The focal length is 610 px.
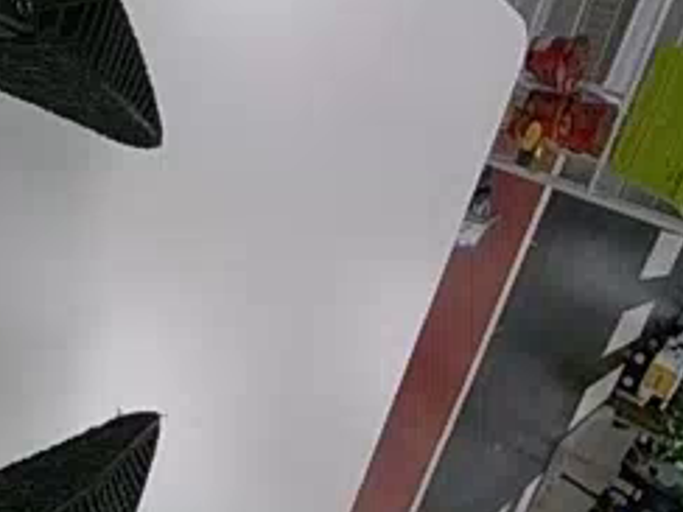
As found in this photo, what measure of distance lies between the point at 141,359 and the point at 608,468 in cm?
1004.5

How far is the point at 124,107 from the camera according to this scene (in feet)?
0.579

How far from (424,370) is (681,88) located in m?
2.184

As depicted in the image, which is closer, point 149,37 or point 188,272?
point 149,37

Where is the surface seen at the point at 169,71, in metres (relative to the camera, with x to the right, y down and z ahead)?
(-0.077, -0.083, 0.284)

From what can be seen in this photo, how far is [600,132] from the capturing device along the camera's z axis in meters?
1.444

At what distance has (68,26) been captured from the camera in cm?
14.9

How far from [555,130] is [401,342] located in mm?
1111

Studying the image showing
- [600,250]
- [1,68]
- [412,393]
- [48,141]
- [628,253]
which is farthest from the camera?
[628,253]

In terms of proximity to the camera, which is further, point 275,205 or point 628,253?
point 628,253

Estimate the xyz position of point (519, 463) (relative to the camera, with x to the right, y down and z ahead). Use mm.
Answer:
(1561, 1820, 5136)

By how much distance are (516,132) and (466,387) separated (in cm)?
204.6

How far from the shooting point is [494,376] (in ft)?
11.970

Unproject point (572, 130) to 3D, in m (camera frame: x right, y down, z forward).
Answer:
(0.574, -0.313, 1.473)

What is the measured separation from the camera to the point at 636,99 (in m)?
1.344

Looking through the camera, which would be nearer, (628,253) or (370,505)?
(370,505)

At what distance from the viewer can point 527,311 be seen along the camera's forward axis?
3659 mm

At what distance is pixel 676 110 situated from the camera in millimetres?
1280

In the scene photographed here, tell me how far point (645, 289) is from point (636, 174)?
5877 millimetres

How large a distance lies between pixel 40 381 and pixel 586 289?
15.329 feet

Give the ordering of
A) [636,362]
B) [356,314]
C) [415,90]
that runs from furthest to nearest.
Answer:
[636,362]
[356,314]
[415,90]

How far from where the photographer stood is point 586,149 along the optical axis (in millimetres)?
1461

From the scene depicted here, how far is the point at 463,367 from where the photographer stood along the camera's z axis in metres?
3.155
